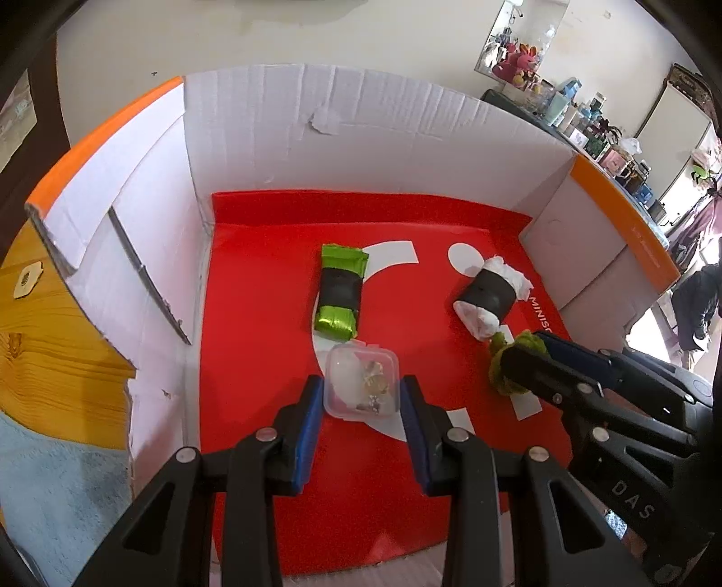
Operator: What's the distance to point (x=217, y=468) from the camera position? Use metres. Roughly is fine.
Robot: 0.06
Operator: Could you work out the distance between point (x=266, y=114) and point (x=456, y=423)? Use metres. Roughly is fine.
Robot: 0.19
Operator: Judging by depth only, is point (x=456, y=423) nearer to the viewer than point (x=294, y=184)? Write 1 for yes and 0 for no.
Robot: 1
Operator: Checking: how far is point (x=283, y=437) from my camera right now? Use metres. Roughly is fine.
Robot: 0.08
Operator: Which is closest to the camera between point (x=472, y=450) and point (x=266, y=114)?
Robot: point (x=472, y=450)
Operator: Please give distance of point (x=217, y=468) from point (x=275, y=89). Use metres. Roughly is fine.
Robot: 0.16
